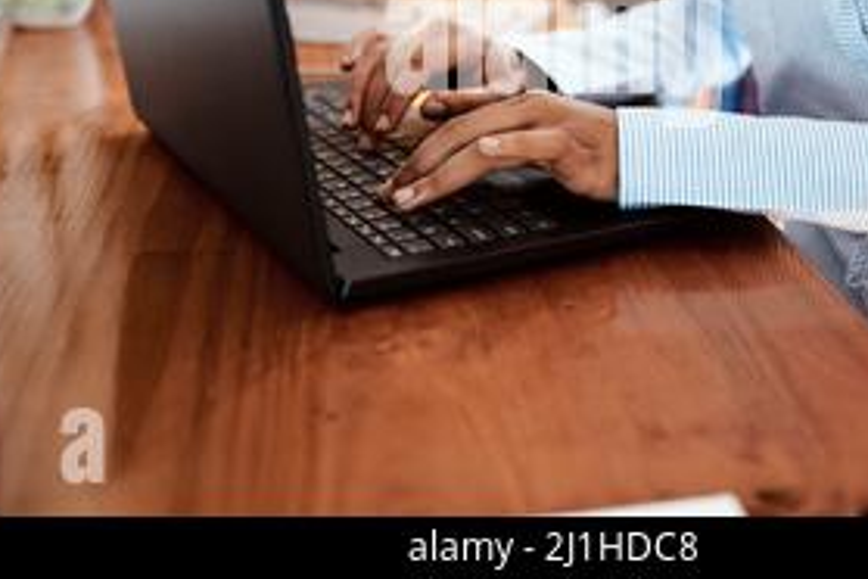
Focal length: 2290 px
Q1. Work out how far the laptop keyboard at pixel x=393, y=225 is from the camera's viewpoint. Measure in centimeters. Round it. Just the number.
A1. 149

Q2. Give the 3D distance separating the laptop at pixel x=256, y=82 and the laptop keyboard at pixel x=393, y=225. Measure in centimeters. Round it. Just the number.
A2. 16

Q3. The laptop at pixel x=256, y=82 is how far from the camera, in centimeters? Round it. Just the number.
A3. 139

